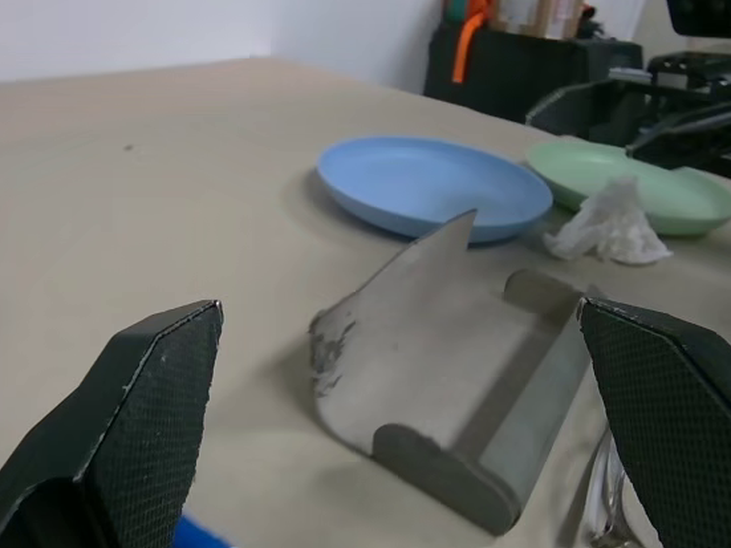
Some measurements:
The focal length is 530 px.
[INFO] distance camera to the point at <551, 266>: 34 centimetres.
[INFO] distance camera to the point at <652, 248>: 35 centimetres.
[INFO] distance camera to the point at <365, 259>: 33 centimetres.
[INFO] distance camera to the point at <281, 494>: 17 centimetres.
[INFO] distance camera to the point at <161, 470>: 7 centimetres.
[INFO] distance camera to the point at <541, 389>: 18 centimetres.
